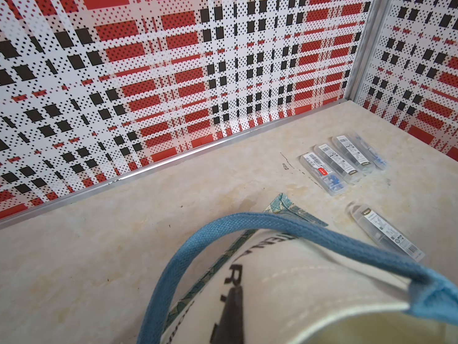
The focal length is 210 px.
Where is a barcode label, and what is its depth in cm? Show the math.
Pixel: (348, 145)
Endpoints: (339, 136), (366, 164)
Apparent size = sqrt((366 - 339)**2 + (164 - 136)**2) = 39 px
Real size ~ 10.6 cm
Distance from the camera = focal length * real size / apparent size = 210 * 10.6 / 39 = 57.1 cm
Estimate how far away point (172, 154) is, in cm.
61.1
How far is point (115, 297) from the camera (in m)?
0.346
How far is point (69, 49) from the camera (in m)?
0.372
